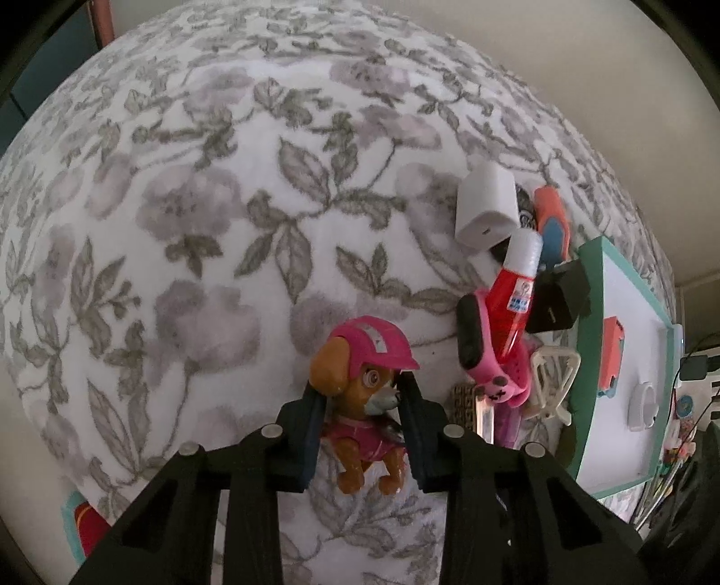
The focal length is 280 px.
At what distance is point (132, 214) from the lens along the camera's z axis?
0.125 meters

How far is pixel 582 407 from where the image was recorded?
147mm

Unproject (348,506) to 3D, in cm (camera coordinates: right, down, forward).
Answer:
(-0.6, 10.7, 12.2)

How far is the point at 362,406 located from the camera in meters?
0.100

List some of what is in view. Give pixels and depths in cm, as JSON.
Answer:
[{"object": "floral blanket", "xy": [202, 203], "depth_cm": 13.7}]

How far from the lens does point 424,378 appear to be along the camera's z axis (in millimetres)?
145

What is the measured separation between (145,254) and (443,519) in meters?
0.242

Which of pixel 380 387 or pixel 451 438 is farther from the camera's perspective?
pixel 380 387

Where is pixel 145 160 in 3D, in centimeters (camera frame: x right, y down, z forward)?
(-15.4, -10.7, 13.2)

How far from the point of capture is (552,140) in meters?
0.235

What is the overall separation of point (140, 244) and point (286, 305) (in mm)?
102

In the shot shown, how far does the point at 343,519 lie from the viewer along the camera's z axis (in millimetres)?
119

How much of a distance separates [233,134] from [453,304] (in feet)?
0.608

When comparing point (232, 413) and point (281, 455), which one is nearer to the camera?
point (281, 455)

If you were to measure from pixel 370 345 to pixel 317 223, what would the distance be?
0.268 ft

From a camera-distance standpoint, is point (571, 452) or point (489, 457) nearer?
point (489, 457)

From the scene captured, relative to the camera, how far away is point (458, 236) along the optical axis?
163mm

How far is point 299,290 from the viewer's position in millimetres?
140
